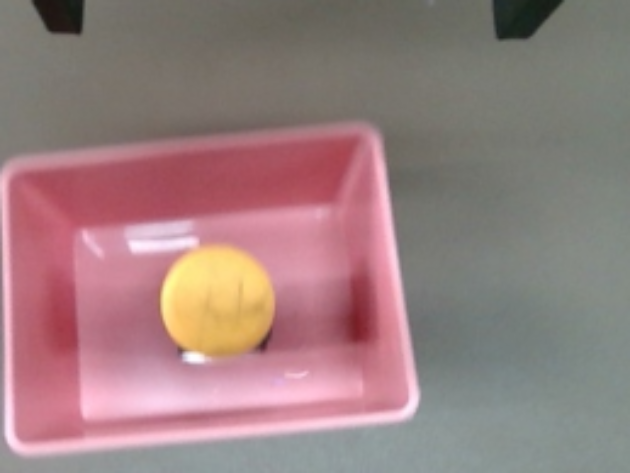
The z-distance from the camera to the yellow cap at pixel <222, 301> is twenty-three centimetres.
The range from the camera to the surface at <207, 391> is thirty centimetres.
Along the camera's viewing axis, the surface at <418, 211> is thirty-three centimetres out.
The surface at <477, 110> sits thirty-four centimetres from the camera.
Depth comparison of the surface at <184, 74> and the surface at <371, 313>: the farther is the surface at <184, 74>.
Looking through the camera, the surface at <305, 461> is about thirty centimetres away.
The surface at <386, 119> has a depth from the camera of thirty-four centimetres.
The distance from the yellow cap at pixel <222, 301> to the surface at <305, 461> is eleven centimetres.
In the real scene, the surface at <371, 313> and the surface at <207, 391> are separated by eight centimetres, point to point.
